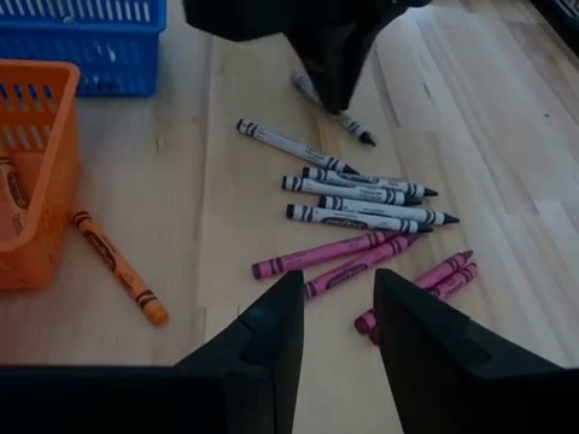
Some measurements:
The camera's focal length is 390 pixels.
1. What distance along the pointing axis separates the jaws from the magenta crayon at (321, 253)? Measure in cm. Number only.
10.3
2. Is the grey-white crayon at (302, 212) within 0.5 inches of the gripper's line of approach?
nope
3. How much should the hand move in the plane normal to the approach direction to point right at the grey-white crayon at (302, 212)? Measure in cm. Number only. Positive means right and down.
-0.9, 2.4
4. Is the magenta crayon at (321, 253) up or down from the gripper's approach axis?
down
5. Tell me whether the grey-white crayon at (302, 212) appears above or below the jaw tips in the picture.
above
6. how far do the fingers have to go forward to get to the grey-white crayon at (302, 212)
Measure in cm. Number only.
12.5
